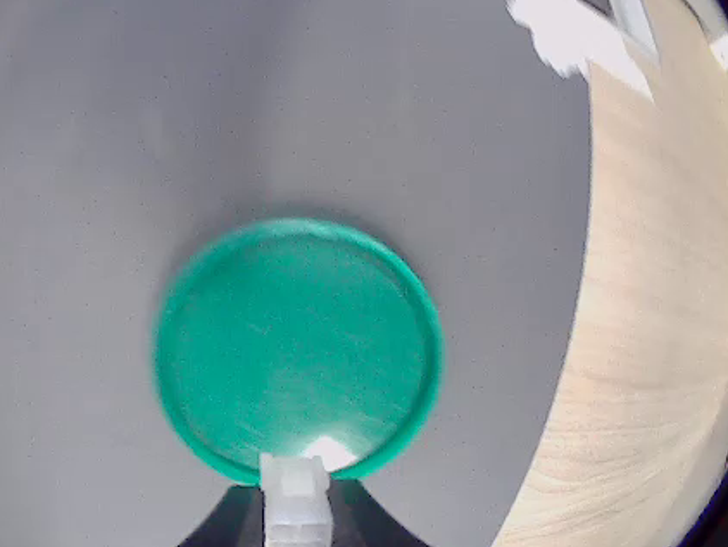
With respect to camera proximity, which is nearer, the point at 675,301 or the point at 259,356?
the point at 259,356

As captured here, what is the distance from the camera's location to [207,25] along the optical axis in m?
0.14

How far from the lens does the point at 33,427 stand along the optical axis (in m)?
0.13

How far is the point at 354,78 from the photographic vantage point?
147 millimetres

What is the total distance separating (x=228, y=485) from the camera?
0.14m

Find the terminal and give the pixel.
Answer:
(295, 525)

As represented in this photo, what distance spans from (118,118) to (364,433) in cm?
12.8

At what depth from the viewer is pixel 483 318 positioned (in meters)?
0.15

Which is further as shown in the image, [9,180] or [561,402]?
[561,402]

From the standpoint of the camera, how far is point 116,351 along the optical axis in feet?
0.44

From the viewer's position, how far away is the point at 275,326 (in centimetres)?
14.0

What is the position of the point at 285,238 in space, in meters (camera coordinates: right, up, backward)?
(-0.022, 0.010, -0.139)

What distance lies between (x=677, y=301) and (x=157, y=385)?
22.6 cm

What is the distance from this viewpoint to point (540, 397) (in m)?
0.16

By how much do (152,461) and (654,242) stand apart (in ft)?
0.72

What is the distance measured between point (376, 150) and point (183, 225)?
6.3cm

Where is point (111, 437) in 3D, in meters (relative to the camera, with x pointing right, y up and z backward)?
(-0.082, -0.058, -0.134)
